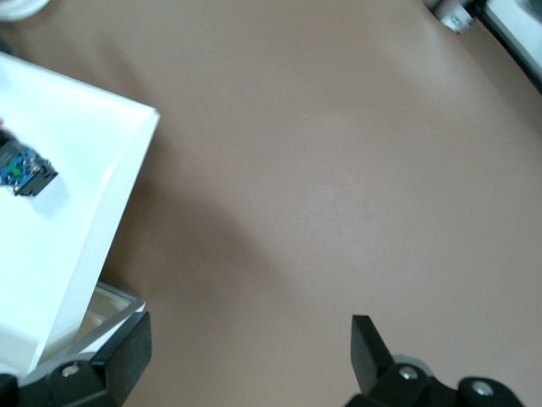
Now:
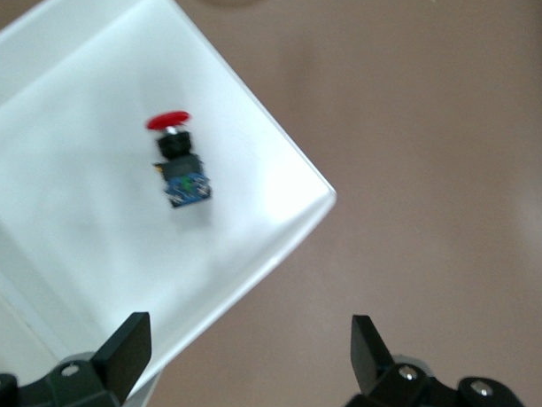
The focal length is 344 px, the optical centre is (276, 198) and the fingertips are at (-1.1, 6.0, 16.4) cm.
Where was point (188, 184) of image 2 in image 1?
[18, 169]
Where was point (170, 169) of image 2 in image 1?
out of view
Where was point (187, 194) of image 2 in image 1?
[21, 178]
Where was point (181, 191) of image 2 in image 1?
[15, 177]
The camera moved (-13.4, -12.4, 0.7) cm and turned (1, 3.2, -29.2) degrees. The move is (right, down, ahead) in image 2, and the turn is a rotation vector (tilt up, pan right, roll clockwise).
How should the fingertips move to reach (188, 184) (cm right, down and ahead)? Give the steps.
Same point in image 1: (18, 169)
Lens distortion: small
Without the rotation = (18, 169) rotated by (-1, -3.2, 29.2) degrees = (37, 42)
Parallax in x = 37 - 188 = -151 px
Pixels from centre = 37 - 276 = -239 px
Depth = (focal length · move right - pixels from centre · move ahead) / parallax = (344 · (-13.4) - (-239) · 0.7) / (-151) = (-4609.6 - (-167.3)) / (-151) = -4442.3 / (-151) = 29.4 cm
Right of the camera = (x - centre x) · depth / focal length = (188 - 276) · 29.4 / 344 = -7.5 cm
Down from the camera = (y - centre y) · depth / focal length = (184 - 198) · 29.4 / 344 = -1.2 cm
Offset = (right, down, depth) - fingertips = (-7.5, -1.2, 29.4) - (-1.1, 6.0, 16.4) = (-6.4, -7.2, 13.0) cm
Between the fingers? no
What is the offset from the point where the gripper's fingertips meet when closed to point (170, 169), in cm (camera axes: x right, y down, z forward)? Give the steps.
Same point in image 1: out of view, so can't triangulate
Depth by eye ≈ 28.4 cm
Right of the camera = (x - centre x) · depth / focal length = (170 - 276) · 28.4 / 344 = -8.8 cm
Down from the camera = (y - centre y) · depth / focal length = (169 - 198) · 28.4 / 344 = -2.4 cm
Offset = (right, down, depth) - fingertips = (-8.8, -2.4, 28.4) - (-1.1, 6.0, 16.4) = (-7.7, -8.4, 12.0) cm
Between the fingers? no
